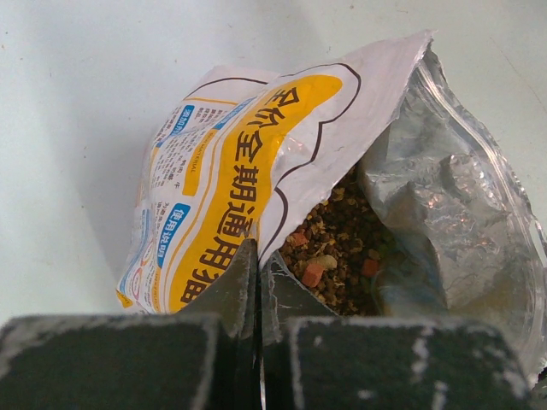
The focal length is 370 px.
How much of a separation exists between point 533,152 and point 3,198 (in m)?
0.613

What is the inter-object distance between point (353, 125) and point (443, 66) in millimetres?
343

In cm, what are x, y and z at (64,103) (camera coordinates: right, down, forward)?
(-25.1, -12.1, 43.2)

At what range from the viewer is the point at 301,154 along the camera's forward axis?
0.152 meters

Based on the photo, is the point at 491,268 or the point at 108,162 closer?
the point at 491,268

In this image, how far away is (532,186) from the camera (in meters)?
0.411

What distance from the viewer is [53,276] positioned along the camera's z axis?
0.416m

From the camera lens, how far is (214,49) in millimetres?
432

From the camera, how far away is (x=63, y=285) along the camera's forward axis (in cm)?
41.5

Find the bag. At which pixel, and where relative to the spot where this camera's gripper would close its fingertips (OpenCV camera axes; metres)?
(244, 179), offset (-0.008, -0.029, 0.015)

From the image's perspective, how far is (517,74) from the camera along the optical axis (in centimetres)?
42.1

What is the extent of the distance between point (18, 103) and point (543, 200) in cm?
61.9

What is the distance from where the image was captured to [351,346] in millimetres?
33

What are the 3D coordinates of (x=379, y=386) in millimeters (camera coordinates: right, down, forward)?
(9, 15, 31)

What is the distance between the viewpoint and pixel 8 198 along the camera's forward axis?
1.392ft

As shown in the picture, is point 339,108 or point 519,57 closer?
point 339,108

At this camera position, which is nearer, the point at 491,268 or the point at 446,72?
the point at 491,268

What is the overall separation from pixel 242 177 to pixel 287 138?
0.087 ft
